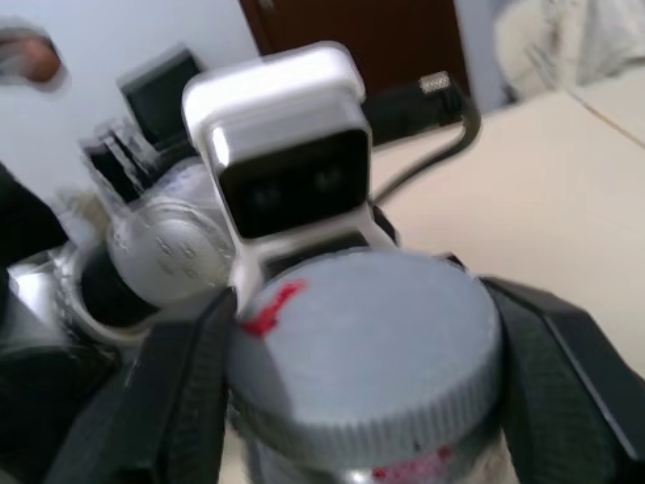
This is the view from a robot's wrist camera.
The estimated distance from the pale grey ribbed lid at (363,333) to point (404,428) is 1.7cm.
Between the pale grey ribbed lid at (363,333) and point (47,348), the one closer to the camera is the pale grey ribbed lid at (363,333).
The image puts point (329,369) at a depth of 7.9cm.
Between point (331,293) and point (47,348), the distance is 24.8cm.
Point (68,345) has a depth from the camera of 28.7cm.
